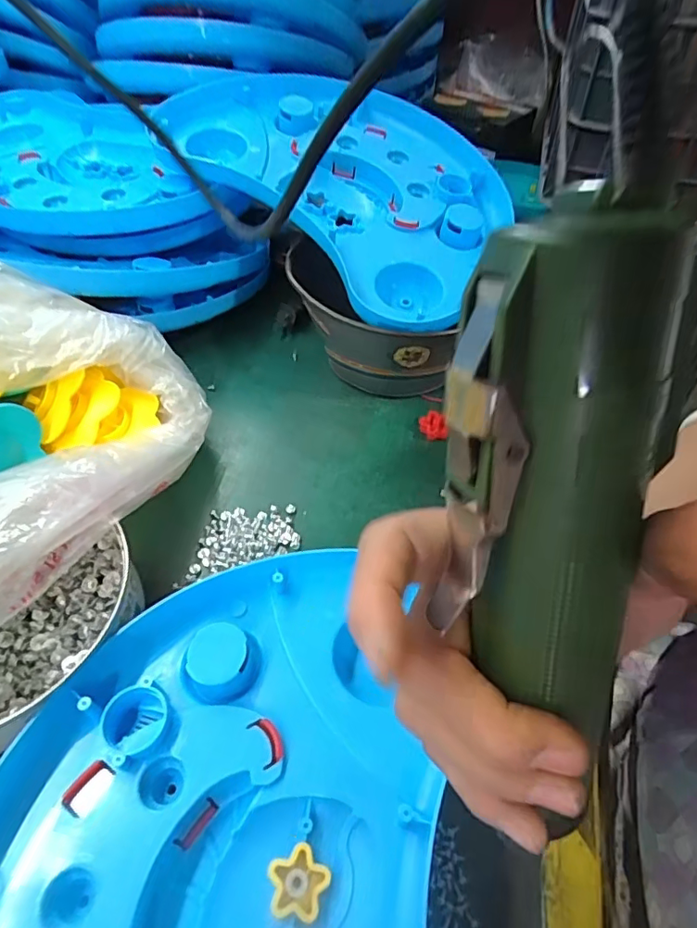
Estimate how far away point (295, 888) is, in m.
0.222
